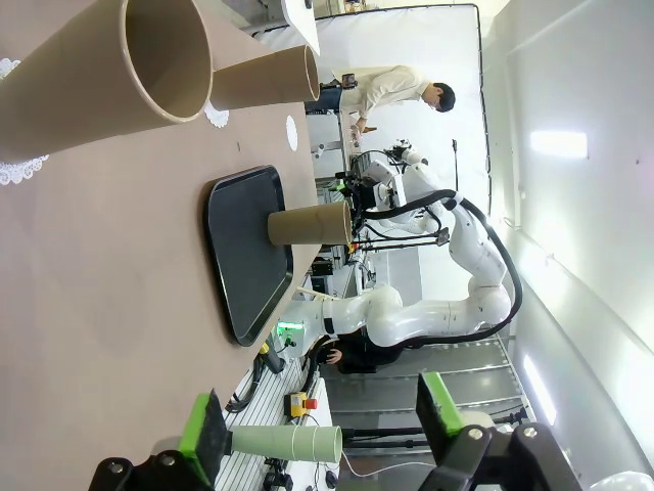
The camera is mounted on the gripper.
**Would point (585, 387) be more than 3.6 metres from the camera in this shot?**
No

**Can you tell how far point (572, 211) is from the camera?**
Around 2.51 metres

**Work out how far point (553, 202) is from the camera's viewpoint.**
Around 2.84 metres

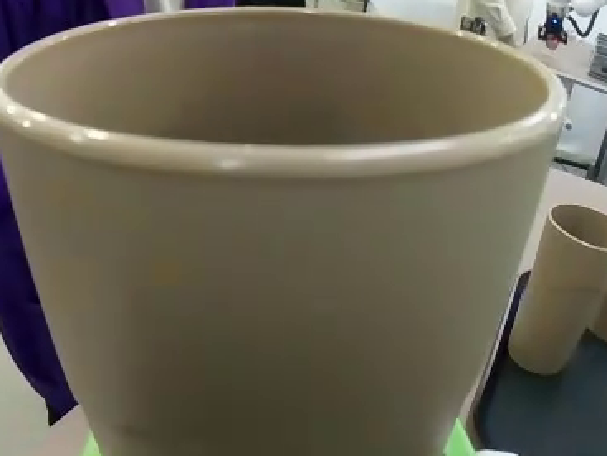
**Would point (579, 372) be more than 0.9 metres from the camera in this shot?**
No

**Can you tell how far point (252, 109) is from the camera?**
Around 0.11 metres

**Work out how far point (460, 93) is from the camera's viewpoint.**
Around 0.09 metres

